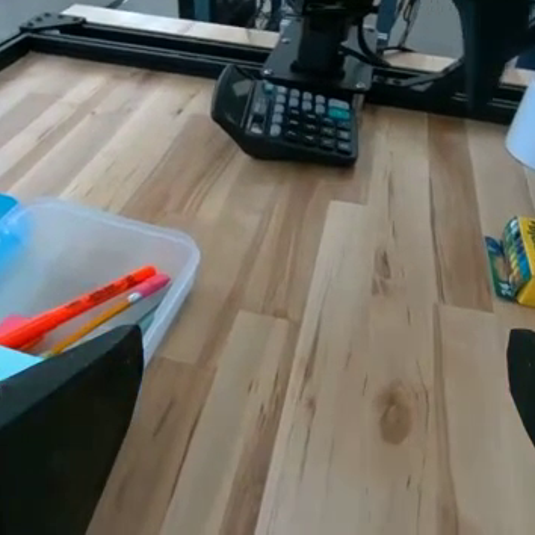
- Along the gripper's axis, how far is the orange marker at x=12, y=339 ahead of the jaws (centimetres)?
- 15.1 centimeters
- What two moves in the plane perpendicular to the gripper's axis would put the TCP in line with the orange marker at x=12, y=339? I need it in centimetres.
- 17.0 centimeters left / 7.8 centimeters down
